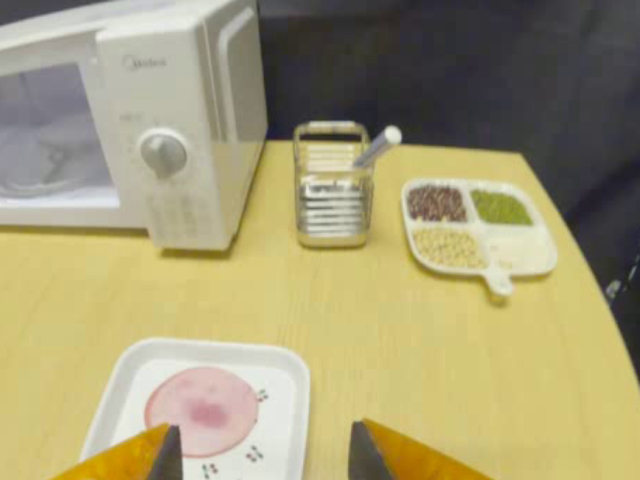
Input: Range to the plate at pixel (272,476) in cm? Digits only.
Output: 25.1
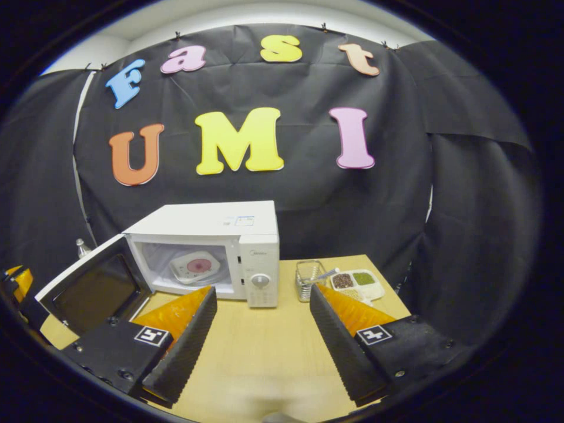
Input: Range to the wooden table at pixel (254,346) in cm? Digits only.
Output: 30.5
